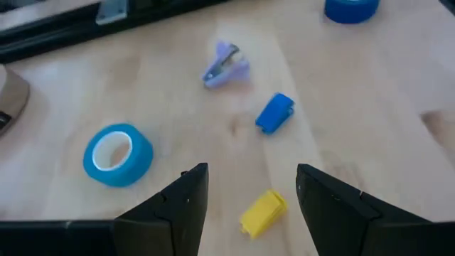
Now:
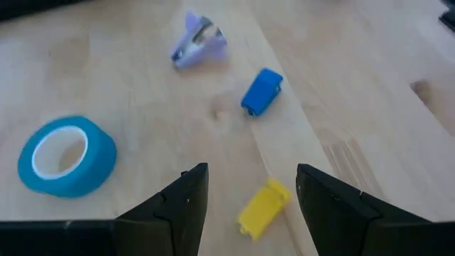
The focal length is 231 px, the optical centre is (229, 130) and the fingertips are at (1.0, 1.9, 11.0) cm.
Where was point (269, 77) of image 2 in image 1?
[281, 100]
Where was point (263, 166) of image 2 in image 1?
[268, 177]
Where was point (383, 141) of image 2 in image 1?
[383, 168]
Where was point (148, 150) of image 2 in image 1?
[177, 155]
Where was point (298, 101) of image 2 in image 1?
[308, 124]
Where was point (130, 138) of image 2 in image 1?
[164, 144]
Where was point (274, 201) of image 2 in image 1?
[273, 206]
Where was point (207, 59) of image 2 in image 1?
[232, 81]
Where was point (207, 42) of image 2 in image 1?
[233, 66]
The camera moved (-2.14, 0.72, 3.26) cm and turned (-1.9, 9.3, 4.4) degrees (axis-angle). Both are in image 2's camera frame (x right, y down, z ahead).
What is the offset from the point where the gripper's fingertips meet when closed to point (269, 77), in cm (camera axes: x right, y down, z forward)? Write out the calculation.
Same point in image 1: (281, 100)
Lens distortion: small
Corrected for the turn = (281, 100) rotated by (1.9, -9.3, -4.4) degrees = (240, 90)
Shift in x = 240 − 269 = -29 px
Pixels from centre = 240 − 229 = 11 px
Depth = (focal length × move right − pixels from centre × move ahead) / shift = (231 × (-2.14) − 11 × 3.26) / (-29) = (-494.34 − 35.86) / (-29) = -530.2 / (-29) = 18.3 cm
Right of the camera = (x − centre x) × depth / focal length = (269 − 229) × 18.3 / 231 = 3.2 cm
Down from the camera = (y − centre y) × depth / focal length = (77 − 130) × 18.3 / 231 = -4.2 cm
From the fingertips = (right, down, depth) − fingertips = (3.2, -4.2, 18.3) − (1.0, 1.9, 11.0) = (2.2, -6.1, 7.3) cm
Between the fingers? no
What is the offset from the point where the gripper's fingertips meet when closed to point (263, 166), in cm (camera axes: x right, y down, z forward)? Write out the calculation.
Same point in image 1: (268, 177)
Lens distortion: small
Corrected for the turn = (268, 177) rotated by (1.9, -9.3, -4.4) degrees = (233, 167)
Shift in x = 233 − 263 = -30 px
Pixels from centre = 233 − 229 = 4 px
Depth = (focal length × move right − pixels from centre × move ahead) / shift = (231 × (-2.14) − 4 × 3.26) / (-30) = (-494.34 − 13.04) / (-30) = -507.38 / (-30) = 16.9 cm
Right of the camera = (x − centre x) × depth / focal length = (263 − 229) × 16.9 / 231 = 2.5 cm
Down from the camera = (y − centre y) × depth / focal length = (166 − 130) × 16.9 / 231 = 2.6 cm
From the fingertips = (right, down, depth) − fingertips = (2.5, 2.6, 16.9) − (1.0, 1.9, 11.0) = (1.5, 0.7, 5.9) cm
Between the fingers? no
